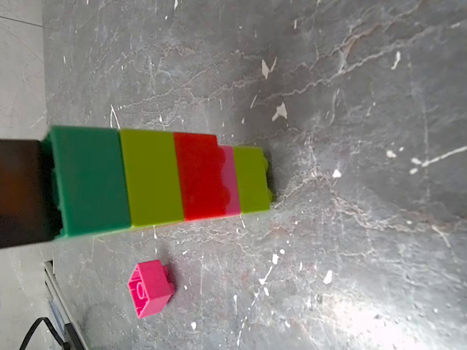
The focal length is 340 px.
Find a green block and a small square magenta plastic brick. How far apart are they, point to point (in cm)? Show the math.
Green block: at (147, 146), depth ≈ 12.1 cm
Small square magenta plastic brick: at (151, 290), depth ≈ 26.4 cm
Gap across the image ≈ 9.5 cm
Depth gap = 26.4 − 12.1 = 14.3 cm
Distance = √(gap across the image² + depth gap²) = √(9.5² + 14.3²) = 17.2 cm
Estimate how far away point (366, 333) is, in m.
0.15
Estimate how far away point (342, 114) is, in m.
0.15
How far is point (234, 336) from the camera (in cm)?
22.1
